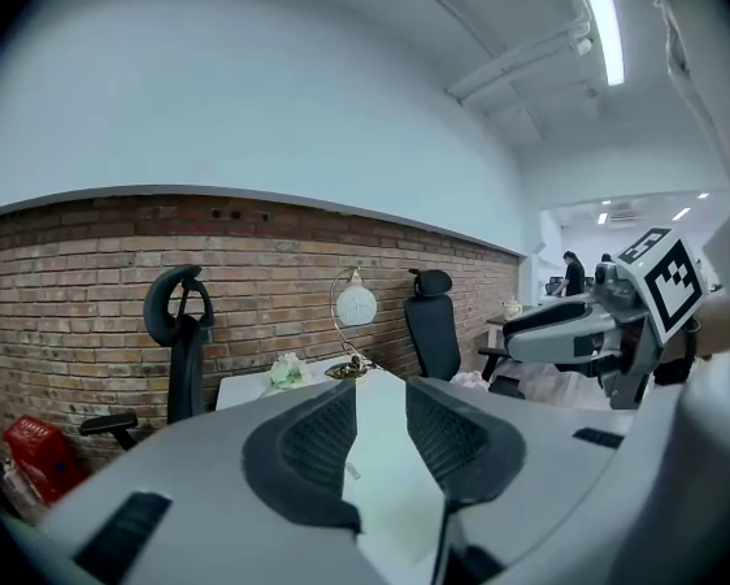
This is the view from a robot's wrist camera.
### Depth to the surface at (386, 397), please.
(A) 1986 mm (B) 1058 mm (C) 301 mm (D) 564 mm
D

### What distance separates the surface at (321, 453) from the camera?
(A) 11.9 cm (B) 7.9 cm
B

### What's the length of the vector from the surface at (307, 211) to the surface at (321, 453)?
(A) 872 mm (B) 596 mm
A

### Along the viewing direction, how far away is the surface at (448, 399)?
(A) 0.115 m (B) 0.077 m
B

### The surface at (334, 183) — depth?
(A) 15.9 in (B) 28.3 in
B

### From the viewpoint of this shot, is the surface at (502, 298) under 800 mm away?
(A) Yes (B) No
B

